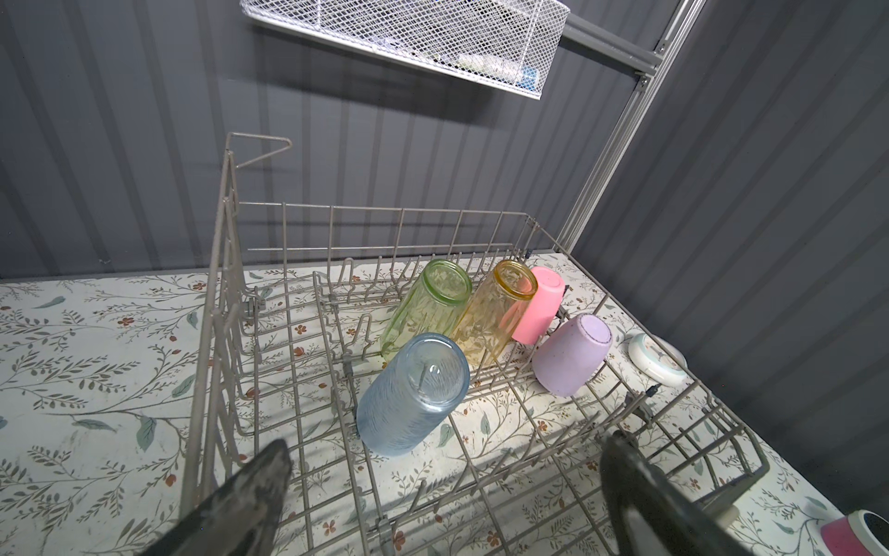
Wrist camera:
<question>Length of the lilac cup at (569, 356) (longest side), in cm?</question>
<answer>12.0 cm</answer>
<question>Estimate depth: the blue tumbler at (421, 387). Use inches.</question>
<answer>9.9 in</answer>
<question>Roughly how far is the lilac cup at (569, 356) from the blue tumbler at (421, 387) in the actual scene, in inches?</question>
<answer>9.9 in</answer>
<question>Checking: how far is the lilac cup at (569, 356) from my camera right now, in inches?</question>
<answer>16.5 in</answer>
